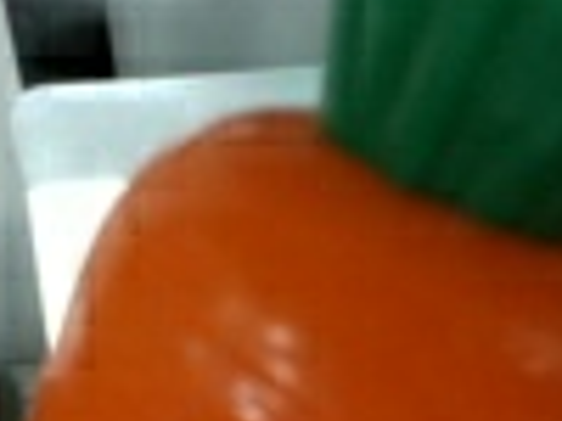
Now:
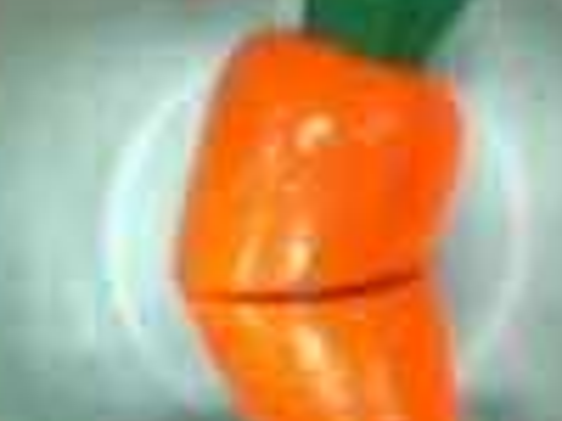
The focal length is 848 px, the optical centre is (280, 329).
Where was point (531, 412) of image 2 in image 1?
out of view
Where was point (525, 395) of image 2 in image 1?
out of view
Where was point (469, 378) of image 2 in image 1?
out of view
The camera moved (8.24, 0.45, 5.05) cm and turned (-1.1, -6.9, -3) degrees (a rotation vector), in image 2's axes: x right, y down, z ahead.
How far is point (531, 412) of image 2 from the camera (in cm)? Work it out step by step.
Same point in image 1: out of view, so can't triangulate
Depth by eye ≈ 16.0 cm
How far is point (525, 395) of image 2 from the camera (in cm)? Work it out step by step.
Same point in image 1: out of view, so can't triangulate
Depth by eye ≈ 16.1 cm
